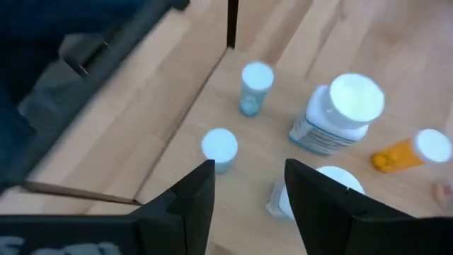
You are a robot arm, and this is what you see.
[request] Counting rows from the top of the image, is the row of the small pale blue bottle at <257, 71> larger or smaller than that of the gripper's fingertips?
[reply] The row number is smaller for the small pale blue bottle at <257, 71>.
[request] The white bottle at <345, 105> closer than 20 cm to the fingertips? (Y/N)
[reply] Y
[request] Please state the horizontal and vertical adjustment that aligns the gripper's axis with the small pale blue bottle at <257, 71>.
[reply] You'd move 1.4 cm right and 3.4 cm up.
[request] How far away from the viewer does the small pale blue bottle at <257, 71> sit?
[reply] About 19.2 cm.
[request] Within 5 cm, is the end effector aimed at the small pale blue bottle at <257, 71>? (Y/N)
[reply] Y
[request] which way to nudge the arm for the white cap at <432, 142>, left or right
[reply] That's right.
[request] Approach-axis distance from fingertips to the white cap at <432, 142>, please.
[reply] 6.5 cm or so.
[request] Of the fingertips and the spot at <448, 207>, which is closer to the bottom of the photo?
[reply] The spot at <448, 207> is nearer the bottom of the photo than the fingertips.
